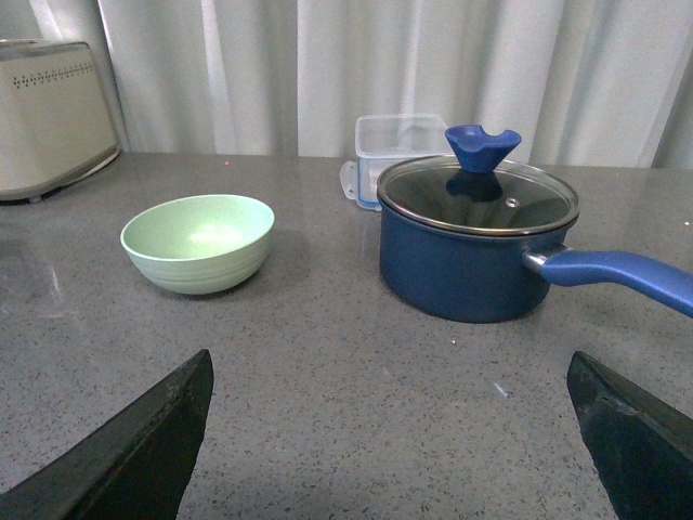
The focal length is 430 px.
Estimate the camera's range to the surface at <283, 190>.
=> 0.607 meters
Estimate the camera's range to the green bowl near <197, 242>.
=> 0.433 meters
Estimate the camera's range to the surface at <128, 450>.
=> 0.068 meters
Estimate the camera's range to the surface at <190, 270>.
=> 0.337 meters
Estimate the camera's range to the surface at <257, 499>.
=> 0.223 meters
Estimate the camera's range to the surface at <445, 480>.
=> 0.232 meters
